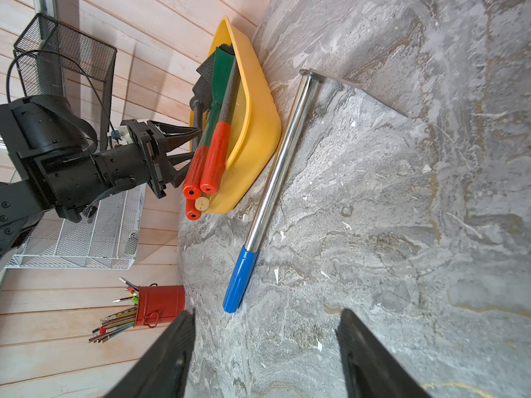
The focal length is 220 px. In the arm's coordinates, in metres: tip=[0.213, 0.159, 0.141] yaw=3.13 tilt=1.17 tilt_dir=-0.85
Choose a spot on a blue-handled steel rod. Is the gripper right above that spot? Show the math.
Blue-handled steel rod: pixel (269, 199)
Where the gripper would land: (423, 301)
Error right in the picture: about -0.170 m
Error up in the picture: about 0.110 m
Picture right, in the arm's axes = (cos(yaw), sin(yaw)) = (cos(3.13), sin(3.13)) = (-1.000, 0.012)
Picture up, in the arm's axes = (-sin(yaw), cos(yaw)) = (-0.012, -1.000)
Move = error right * picture right + error up * picture up = -0.170 * (-1.000, 0.012) + 0.110 * (-0.012, -1.000) = (0.169, -0.112) m
Goal = tip + move = (0.213, 0.159) + (0.169, -0.112) = (0.382, 0.047) m
Distance to move = sqrt(0.169^2 + (-0.112)^2) = 0.203 m
Lined up (within 0.02 m)? 0.203 >= 0.02, so no
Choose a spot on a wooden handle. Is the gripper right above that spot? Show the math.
Wooden handle: pixel (216, 156)
Where the gripper would land: (423, 301)
Error right in the picture: about -0.191 m
Error up in the picture: about 0.161 m
Picture right, in the arm's axes = (cos(yaw), sin(yaw)) = (cos(3.13), sin(3.13)) = (-1.000, 0.012)
Picture up, in the arm's axes = (-sin(yaw), cos(yaw)) = (-0.012, -1.000)
Move = error right * picture right + error up * picture up = -0.191 * (-1.000, 0.012) + 0.161 * (-0.012, -1.000) = (0.189, -0.163) m
Goal = tip + move = (0.213, 0.159) + (0.189, -0.163) = (0.402, -0.004) m
Distance to move = sqrt(0.189^2 + (-0.163)^2) = 0.250 m
Lined up (within 0.02 m)? 0.250 >= 0.02, so no
